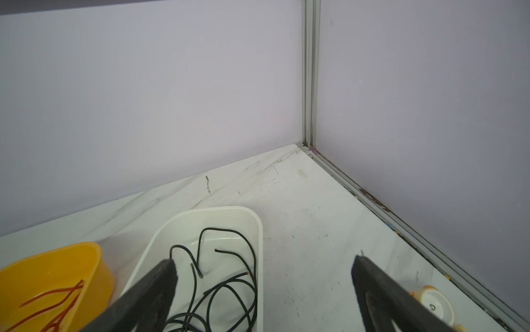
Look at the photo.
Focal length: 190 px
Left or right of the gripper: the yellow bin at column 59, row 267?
That's left.
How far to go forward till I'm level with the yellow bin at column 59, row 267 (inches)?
About 4.9 inches along the axis.
